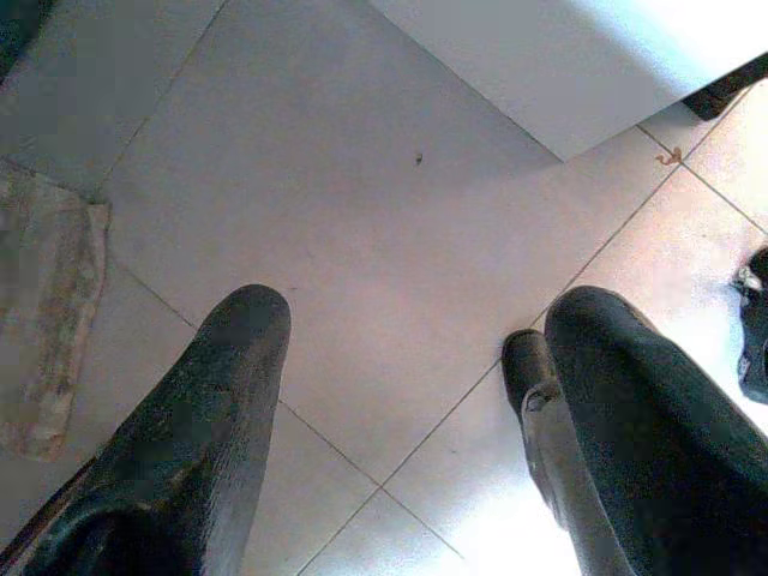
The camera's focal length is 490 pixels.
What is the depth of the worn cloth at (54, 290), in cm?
71.6
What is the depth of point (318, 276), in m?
0.640
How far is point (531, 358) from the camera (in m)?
0.581
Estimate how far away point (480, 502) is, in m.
0.641
